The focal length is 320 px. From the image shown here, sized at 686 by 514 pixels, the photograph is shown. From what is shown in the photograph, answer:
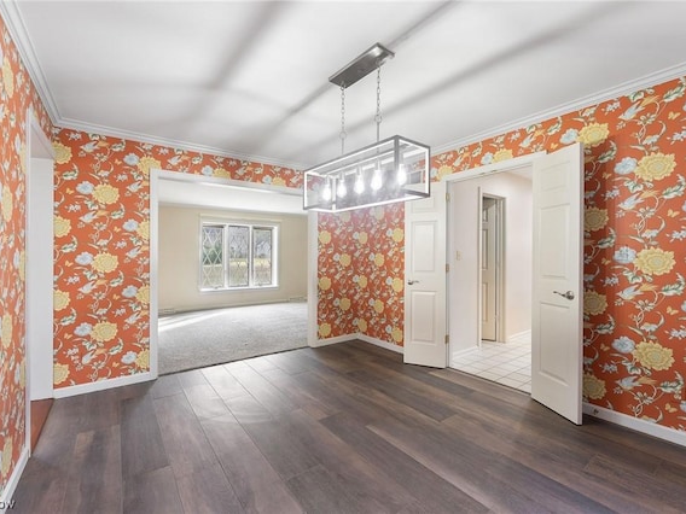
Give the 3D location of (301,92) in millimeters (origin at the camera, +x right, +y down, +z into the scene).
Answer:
(-316, -1235, 2427)

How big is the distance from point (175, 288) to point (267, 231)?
2.66 m

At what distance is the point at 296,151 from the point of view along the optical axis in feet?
12.5

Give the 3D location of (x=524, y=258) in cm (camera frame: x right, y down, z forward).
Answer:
(286, 3, 517)

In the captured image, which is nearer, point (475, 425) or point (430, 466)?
point (430, 466)

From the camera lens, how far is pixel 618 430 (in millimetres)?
2383

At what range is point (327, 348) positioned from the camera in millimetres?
4396

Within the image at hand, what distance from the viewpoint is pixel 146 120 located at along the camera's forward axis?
9.47 feet

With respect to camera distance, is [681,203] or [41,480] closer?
[41,480]

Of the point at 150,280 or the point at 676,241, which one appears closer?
the point at 676,241

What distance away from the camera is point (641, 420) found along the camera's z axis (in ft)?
7.75

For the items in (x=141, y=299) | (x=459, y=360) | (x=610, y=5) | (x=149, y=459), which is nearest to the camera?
(x=610, y=5)

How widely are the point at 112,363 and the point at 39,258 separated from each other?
3.77 feet

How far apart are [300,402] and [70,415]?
1.80 meters

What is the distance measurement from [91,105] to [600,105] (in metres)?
4.05

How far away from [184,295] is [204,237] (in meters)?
1.42

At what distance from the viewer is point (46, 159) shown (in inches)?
111

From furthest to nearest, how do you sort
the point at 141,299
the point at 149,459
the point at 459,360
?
the point at 459,360 > the point at 141,299 > the point at 149,459

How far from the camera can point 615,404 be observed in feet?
8.15

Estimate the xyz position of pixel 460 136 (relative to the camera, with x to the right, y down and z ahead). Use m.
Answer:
(1.22, -1.25, 3.40)

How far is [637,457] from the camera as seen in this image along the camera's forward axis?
2.06 m

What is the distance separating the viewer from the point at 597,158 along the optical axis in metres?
2.58

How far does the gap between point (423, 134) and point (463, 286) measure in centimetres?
199
